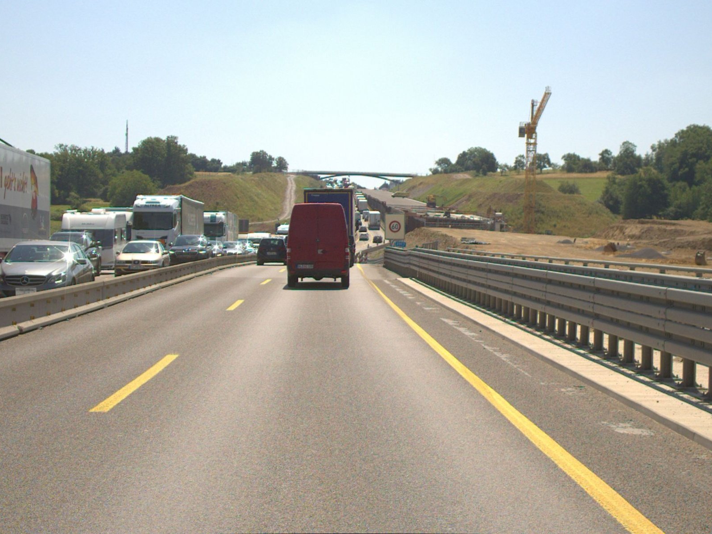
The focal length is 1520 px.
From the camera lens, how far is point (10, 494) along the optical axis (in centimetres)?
915

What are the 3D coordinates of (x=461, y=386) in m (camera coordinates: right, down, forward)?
(1.12, 1.26, 16.23)

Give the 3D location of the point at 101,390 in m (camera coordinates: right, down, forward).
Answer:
(-2.59, 1.25, 15.51)

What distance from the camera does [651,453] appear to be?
1130 cm

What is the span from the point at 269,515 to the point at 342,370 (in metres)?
9.62

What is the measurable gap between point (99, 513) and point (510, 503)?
2393 mm

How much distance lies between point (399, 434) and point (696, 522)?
4109 mm

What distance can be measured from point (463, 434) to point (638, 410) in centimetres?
263

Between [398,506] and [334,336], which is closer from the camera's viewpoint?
[398,506]

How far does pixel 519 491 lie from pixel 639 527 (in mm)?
1318

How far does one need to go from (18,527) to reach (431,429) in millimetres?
5048

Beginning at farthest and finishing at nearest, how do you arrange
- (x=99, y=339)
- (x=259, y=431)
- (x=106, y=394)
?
(x=99, y=339) > (x=106, y=394) > (x=259, y=431)

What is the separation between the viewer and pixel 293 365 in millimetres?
18913

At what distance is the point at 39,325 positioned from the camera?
24319 millimetres

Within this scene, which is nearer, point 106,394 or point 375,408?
point 375,408

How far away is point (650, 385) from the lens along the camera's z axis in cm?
1594

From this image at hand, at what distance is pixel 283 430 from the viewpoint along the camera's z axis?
12.4 m

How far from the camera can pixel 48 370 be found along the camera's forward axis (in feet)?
57.9

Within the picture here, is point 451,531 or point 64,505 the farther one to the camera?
point 64,505

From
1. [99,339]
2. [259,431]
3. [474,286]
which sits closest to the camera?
[259,431]

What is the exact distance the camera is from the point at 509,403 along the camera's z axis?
14.6 m

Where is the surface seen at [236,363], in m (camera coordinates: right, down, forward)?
(-1.49, 1.19, 18.97)

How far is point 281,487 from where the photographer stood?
9547mm
